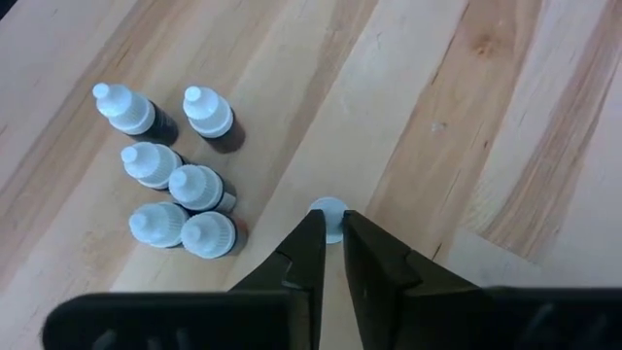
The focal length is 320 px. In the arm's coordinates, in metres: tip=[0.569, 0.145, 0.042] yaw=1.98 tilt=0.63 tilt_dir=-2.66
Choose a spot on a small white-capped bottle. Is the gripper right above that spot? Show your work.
Small white-capped bottle: pixel (137, 117)
Spot straight below the gripper: (336, 237)
Offset right in the picture ~ -0.082 m
Offset up in the picture ~ 0.047 m
Picture right, in the arm's axes = (cos(yaw), sin(yaw)) = (cos(1.98), sin(1.98)) = (-0.398, 0.917)
Picture up, in the arm's axes = (-sin(yaw), cos(yaw)) = (-0.917, -0.398)
Move = offset right * picture right + offset up * picture up = -0.082 * (-0.398, 0.917) + 0.047 * (-0.917, -0.398) = (-0.010, -0.094) m
New position = tip + move = (0.569, 0.145) + (-0.010, -0.094) = (0.559, 0.051) m
Length of the move = sqrt((-0.010)**2 + (-0.094)**2) = 0.095 m
Lined up (within 0.02 m)? 0.095 >= 0.02, so no
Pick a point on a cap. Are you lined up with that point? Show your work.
Cap: pixel (208, 231)
Spot straight below the gripper: (336, 237)
Offset right in the picture ~ -0.047 m
Offset up in the picture ~ 0.000 m
Picture right, in the arm's axes = (cos(yaw), sin(yaw)) = (cos(1.98), sin(1.98)) = (-0.398, 0.917)
Picture up, in the arm's axes = (-sin(yaw), cos(yaw)) = (-0.917, -0.398)
Move = offset right * picture right + offset up * picture up = -0.047 * (-0.398, 0.917) + 0.000 * (-0.917, -0.398) = (0.019, -0.043) m
New position = tip + move = (0.569, 0.145) + (0.019, -0.043) = (0.588, 0.102) m
Length of the move = sqrt(0.019**2 + (-0.043)**2) = 0.047 m
Lined up (within 0.02 m)? 0.047 >= 0.02, so no
